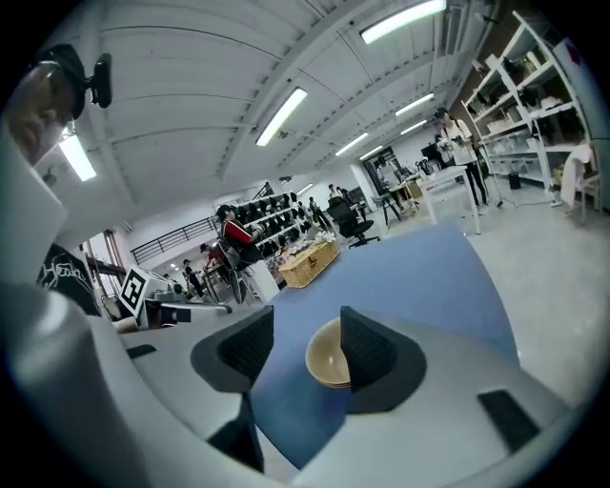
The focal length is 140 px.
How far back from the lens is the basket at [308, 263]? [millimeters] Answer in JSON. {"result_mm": 595}
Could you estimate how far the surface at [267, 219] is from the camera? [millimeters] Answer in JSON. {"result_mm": 2996}
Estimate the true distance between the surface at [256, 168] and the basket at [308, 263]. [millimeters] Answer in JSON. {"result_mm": 3995}
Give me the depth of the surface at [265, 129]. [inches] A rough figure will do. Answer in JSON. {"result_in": 74}
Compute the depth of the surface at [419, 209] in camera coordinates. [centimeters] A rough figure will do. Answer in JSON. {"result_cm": 298}
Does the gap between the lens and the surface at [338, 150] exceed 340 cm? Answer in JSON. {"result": true}
